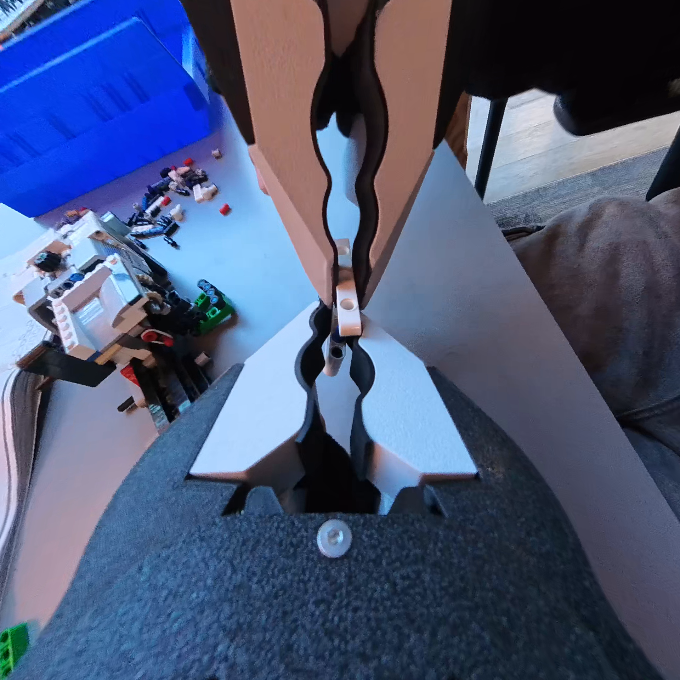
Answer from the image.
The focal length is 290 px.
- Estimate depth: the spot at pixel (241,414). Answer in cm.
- About 7.8 centimeters.
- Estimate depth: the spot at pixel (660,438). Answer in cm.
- About 24.3 centimeters.
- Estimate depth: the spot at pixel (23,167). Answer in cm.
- About 32.0 centimeters.
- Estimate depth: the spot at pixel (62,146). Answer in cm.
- About 31.3 centimeters.
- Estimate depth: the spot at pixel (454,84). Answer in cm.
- About 9.4 centimeters.
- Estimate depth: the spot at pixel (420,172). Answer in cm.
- About 10.3 centimeters.
